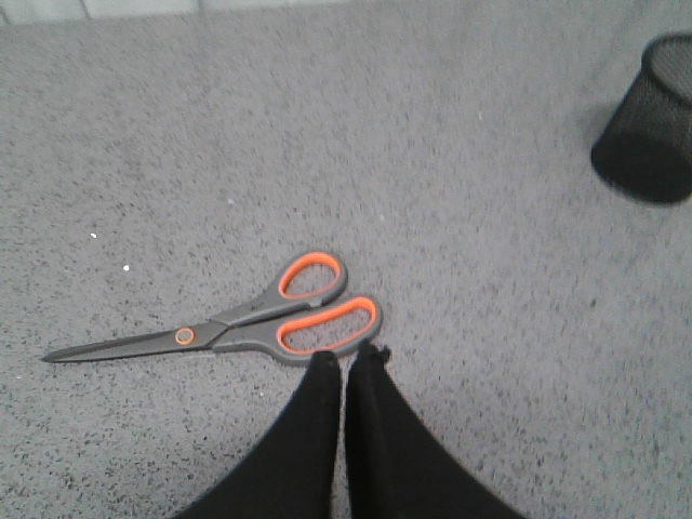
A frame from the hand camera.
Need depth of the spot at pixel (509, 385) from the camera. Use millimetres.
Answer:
That's 327 millimetres.
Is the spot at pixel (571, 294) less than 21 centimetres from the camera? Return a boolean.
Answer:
False
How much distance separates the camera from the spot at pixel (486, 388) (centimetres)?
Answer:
Maybe 32.5 centimetres.
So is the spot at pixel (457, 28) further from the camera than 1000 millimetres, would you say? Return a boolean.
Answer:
False
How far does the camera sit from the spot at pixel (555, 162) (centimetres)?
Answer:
It's 44.1 centimetres away.
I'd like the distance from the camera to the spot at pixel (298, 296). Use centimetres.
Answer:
About 34.2 centimetres from the camera.
